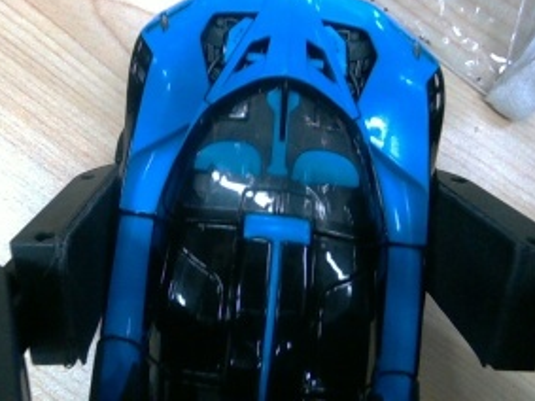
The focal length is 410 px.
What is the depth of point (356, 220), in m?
0.072
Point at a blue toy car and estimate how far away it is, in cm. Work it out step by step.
Position in the image: (276, 152)
Edge pixels: (121, 178), (427, 207)
Apparent size = √((427 - 121)² + (207 - 178)²) = 307 px
Real size ≈ 5.6 cm
Depth = focal length · real size / apparent size = 410 · 5.6 / 307 = 7.5 cm
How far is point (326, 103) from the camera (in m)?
0.078
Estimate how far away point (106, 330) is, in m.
0.071
